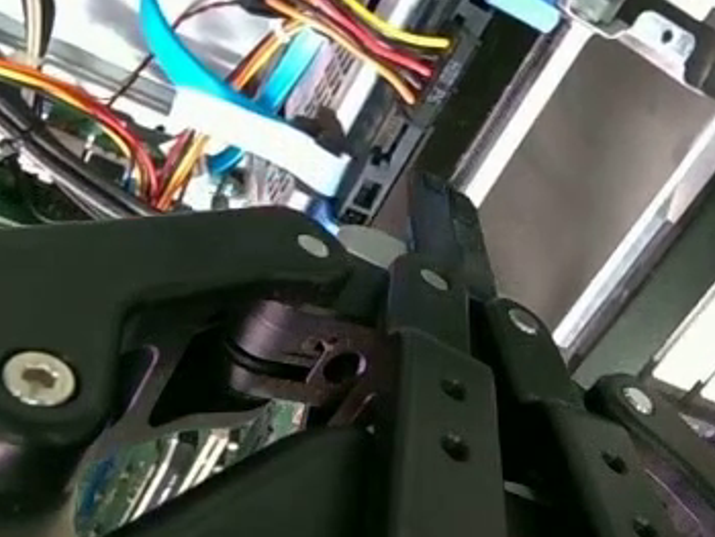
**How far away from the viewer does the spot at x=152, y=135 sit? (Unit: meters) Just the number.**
0.338

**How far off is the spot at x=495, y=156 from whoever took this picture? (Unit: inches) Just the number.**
8.1

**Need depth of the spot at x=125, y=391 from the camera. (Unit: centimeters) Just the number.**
9.6

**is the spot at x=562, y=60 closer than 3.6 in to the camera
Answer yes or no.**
No

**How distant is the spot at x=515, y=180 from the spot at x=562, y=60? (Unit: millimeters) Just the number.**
131

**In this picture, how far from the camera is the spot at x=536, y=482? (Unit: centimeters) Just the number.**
9.9

